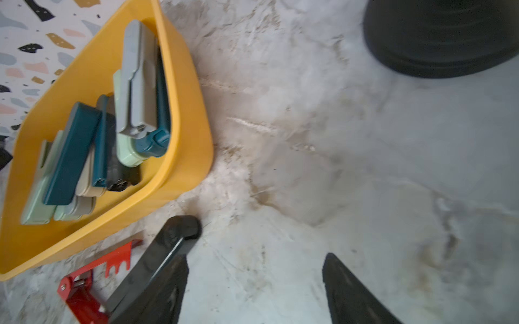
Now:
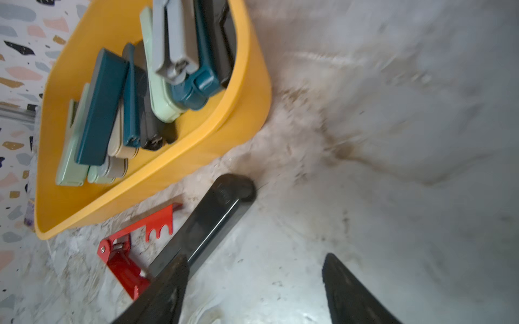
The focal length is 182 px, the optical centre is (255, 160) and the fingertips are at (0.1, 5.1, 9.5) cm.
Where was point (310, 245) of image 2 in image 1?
[239, 275]
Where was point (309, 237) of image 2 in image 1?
[239, 268]
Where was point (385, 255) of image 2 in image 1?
[288, 280]
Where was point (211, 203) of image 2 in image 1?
[159, 242]
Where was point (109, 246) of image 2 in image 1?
[70, 283]
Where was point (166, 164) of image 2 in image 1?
[127, 209]
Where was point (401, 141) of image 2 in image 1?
[298, 192]
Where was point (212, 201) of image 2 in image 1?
[160, 241]
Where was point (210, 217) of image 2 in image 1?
[159, 254]
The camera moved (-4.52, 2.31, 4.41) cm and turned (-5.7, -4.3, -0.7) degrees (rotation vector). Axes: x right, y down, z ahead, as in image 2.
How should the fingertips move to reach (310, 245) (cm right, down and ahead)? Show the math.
Match in image 1: (239, 275)
Lens distortion: small
Corrected for the turn = (239, 275) rotated by (5.7, 4.3, 0.7) degrees = (252, 251)
Disparity in x = 252 − 310 = -58 px
Pixels from centre = 252 − 255 = -3 px
Depth = (focal length × move right − pixels from centre × move ahead) ÷ disparity = (182 × (-4.52) − (-3) × 4.41) ÷ (-58) = (-822.64 − (-13.23)) ÷ (-58) = -809.41 ÷ (-58) = 14.0 cm
Right of the camera ≈ 4.2 cm
Down from the camera ≈ 6.1 cm
From the fingertips = (right, down, depth) − fingertips = (4.2, 6.1, 14.0) − (0.1, 5.1, 9.5) = (4.1, 1.0, 4.5) cm
Would the fingertips close on that exact spot? no
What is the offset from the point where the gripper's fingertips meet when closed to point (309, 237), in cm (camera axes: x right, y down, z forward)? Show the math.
Match in image 1: (239, 268)
Lens distortion: small
Corrected for the turn = (239, 268) rotated by (5.7, 4.3, 0.7) degrees = (252, 244)
Disparity in x = 252 − 309 = -57 px
Pixels from centre = 252 − 255 = -3 px
Depth = (focal length × move right − pixels from centre × move ahead) ÷ disparity = (182 × (-4.52) − (-3) × 4.41) ÷ (-57) = (-822.64 − (-13.23)) ÷ (-57) = -809.41 ÷ (-57) = 14.2 cm
Right of the camera ≈ 4.2 cm
Down from the camera ≈ 5.6 cm
From the fingertips = (right, down, depth) − fingertips = (4.2, 5.6, 14.2) − (0.1, 5.1, 9.5) = (4.1, 0.5, 4.7) cm
Would the fingertips close on that exact spot? no
